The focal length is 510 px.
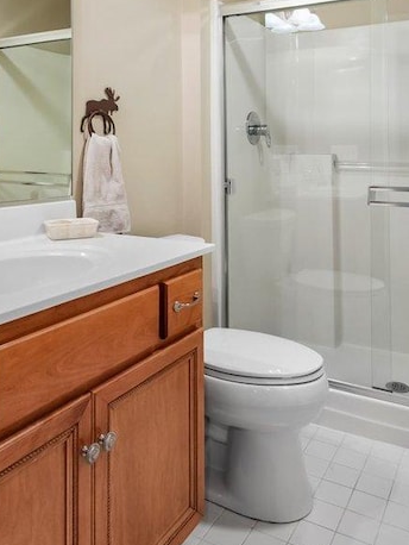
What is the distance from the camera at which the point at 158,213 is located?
7.12ft

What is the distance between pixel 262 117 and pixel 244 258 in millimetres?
708

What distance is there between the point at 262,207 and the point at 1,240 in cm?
136

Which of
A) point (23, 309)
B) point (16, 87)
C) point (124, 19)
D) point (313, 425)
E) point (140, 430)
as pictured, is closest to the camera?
point (23, 309)

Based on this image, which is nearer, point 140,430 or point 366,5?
point 140,430

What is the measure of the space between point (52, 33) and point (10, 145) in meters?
0.39

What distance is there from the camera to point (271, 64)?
2.45 meters

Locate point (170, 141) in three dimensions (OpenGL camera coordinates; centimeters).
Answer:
(-15, 58, -221)

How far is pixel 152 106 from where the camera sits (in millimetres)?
2067

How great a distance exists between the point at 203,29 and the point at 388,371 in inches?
68.3

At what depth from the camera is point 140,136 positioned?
2.01 metres

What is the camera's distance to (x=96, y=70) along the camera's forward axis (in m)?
1.76

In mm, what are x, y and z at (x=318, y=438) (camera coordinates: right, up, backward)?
(471, -672, -2190)

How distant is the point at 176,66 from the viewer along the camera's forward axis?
7.23ft

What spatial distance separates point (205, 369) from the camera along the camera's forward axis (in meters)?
1.67

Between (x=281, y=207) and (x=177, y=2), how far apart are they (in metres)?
1.07

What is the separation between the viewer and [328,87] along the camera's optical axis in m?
2.41

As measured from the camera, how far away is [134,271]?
1131 mm

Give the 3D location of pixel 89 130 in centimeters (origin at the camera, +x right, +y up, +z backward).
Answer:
(-40, 50, -177)

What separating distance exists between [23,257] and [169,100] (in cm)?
117

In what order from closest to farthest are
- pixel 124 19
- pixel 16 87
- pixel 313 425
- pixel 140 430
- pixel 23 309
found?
pixel 23 309
pixel 140 430
pixel 16 87
pixel 124 19
pixel 313 425

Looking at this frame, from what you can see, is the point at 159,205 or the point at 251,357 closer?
the point at 251,357
